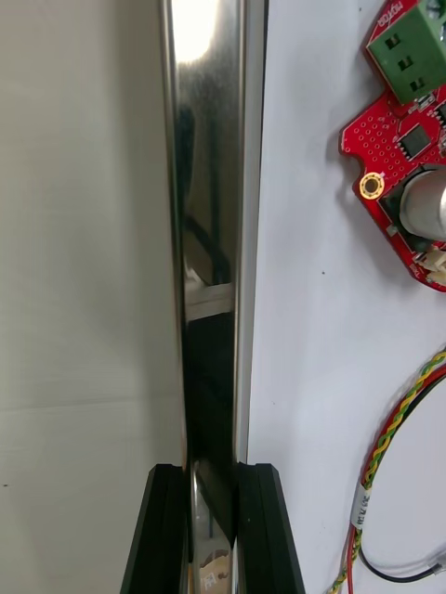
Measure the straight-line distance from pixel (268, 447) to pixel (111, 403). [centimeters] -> 6.7 cm or so.
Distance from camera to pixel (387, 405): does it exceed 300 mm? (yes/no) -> No
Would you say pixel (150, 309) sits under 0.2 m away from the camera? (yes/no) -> Yes
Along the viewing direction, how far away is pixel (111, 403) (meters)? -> About 0.130 m from the camera.
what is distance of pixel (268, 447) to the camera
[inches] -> About 5.9 in.
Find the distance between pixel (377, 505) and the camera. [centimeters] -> 17.6 cm or so.
